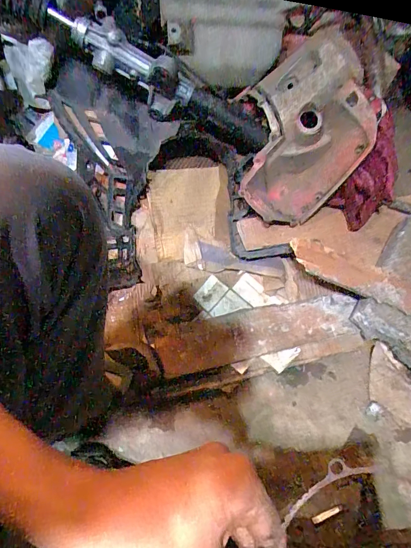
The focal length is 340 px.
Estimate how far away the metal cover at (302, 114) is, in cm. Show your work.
Edge pixels: (239, 188), (363, 76)
Actual span ≈ 34.3 cm
Span in the image = sqrt((363 - 239)^2 + (188 - 76)^2) = 167 px
Depth = focal length * actual span / span in the image = 340 * 34.3 / 167 = 69.8 cm
